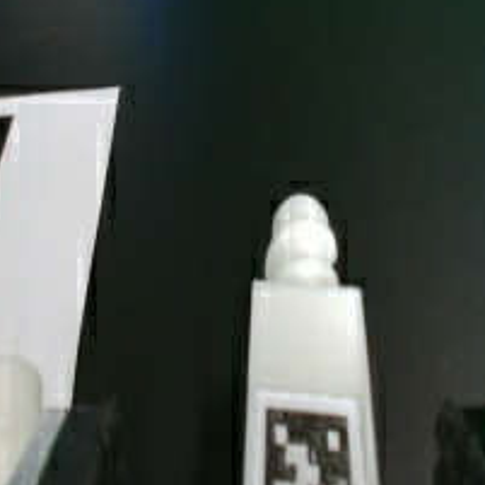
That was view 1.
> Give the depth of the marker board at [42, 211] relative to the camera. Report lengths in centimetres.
About 16.6cm.
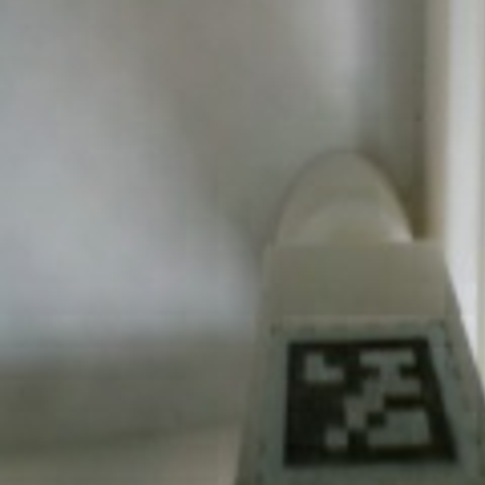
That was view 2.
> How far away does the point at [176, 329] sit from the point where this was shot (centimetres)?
About 15.4cm.
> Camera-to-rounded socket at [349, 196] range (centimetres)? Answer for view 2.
About 12.5cm.
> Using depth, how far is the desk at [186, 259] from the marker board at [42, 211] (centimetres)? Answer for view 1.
About 6.5cm.
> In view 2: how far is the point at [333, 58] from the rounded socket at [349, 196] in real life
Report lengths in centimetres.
About 2.3cm.
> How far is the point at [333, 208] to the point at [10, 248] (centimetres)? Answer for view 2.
About 7.7cm.
